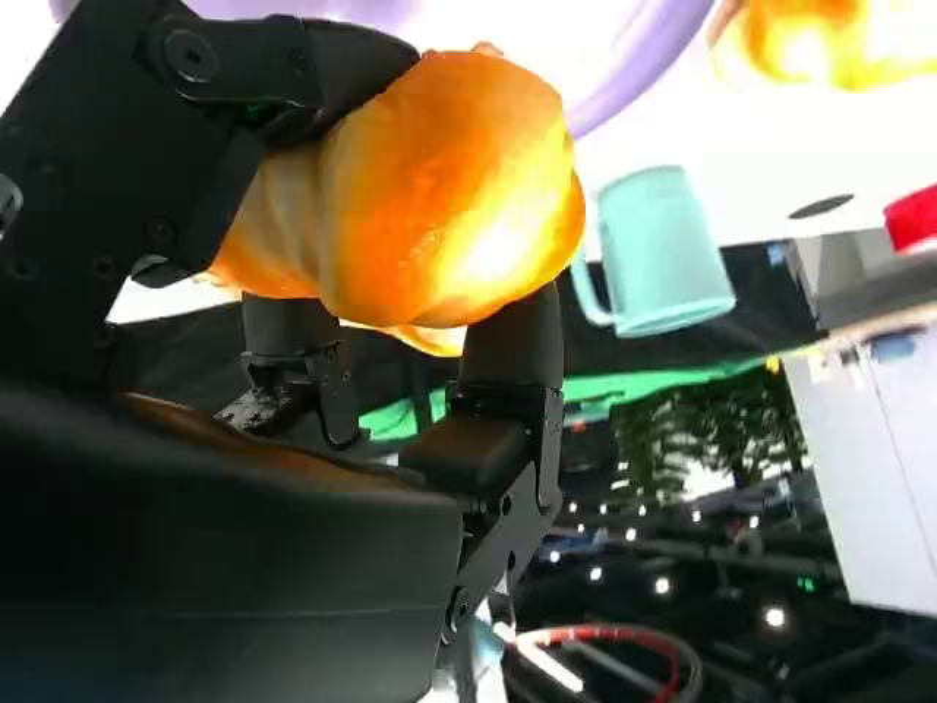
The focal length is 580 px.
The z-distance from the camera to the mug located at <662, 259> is 35 centimeters.
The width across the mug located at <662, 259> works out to 9 centimeters.
